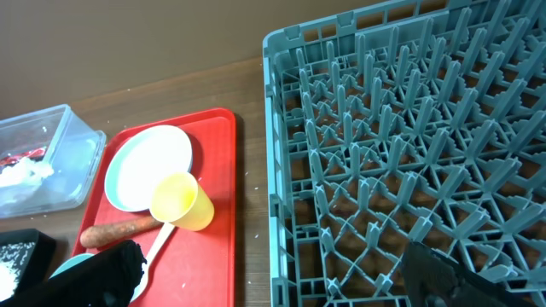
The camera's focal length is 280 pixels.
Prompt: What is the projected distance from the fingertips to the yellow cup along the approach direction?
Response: 0.278m

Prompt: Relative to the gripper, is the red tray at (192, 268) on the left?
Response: Yep

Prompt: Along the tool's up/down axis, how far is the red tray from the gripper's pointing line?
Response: Down: 0.261m

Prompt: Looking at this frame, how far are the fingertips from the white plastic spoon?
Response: 0.406m

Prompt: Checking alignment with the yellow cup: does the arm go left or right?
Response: Left

